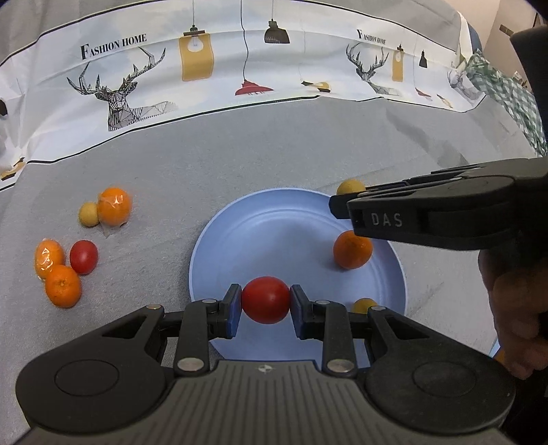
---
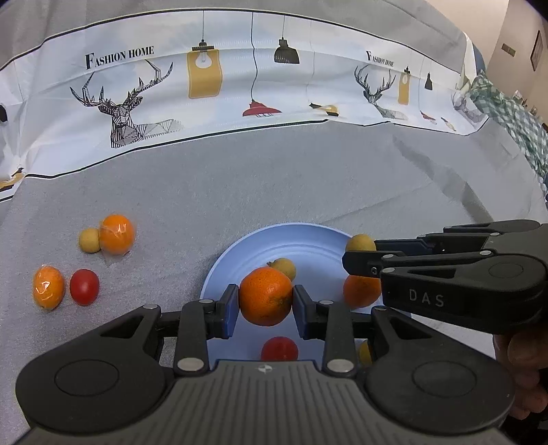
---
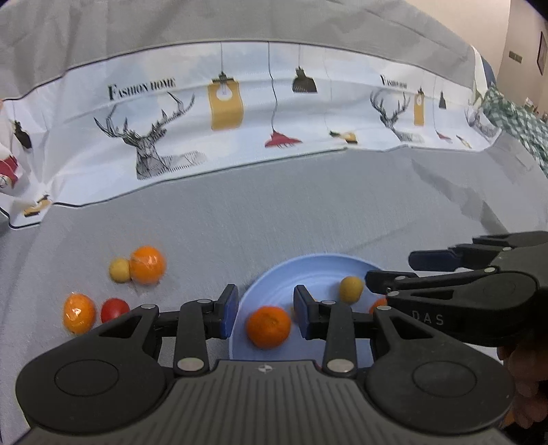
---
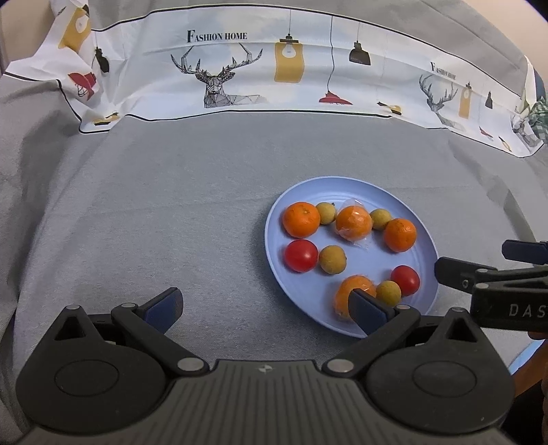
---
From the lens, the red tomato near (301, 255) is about 23 cm away.
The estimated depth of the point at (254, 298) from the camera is 22 cm.
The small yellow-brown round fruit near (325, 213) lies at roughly 27 cm from the camera.
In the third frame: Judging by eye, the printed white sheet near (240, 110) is 45 cm from the camera.
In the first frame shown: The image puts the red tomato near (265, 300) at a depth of 14 cm.
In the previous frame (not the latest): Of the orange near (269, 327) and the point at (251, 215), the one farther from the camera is the point at (251, 215).
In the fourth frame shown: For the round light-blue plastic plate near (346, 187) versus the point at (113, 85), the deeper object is the point at (113, 85).
